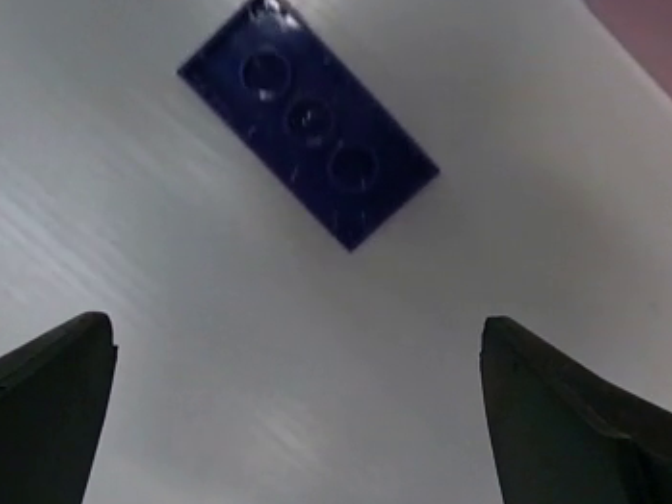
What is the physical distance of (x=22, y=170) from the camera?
0.661 ft

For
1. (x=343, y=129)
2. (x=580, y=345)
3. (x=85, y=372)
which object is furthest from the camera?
(x=580, y=345)

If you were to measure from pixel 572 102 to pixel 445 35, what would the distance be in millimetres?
38

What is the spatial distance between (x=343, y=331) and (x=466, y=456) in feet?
0.17

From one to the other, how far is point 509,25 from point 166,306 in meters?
0.12

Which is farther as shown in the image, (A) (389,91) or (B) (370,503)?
(B) (370,503)

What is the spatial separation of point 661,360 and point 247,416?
0.392 feet

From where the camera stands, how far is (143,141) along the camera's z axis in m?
0.20

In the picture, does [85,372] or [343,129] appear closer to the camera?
[85,372]

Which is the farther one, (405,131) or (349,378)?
(349,378)

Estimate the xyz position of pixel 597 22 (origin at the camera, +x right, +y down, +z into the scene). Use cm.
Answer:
(6.7, -5.9, 19.2)

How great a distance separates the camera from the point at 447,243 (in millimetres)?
207

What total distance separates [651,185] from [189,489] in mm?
158

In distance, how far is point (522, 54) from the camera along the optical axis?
0.636 feet

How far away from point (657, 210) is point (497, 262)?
45mm

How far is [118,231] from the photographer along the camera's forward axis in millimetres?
206

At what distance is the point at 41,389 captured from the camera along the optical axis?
112 mm

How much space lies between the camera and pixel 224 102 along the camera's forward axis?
0.19 metres

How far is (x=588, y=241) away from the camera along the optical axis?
0.678ft

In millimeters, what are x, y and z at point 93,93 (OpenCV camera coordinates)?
(-64, -42, 196)

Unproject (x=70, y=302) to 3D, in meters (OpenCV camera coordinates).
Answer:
(-0.075, 0.014, 0.212)

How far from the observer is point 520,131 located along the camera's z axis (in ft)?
0.65

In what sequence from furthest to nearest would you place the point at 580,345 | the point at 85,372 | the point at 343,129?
1. the point at 580,345
2. the point at 343,129
3. the point at 85,372
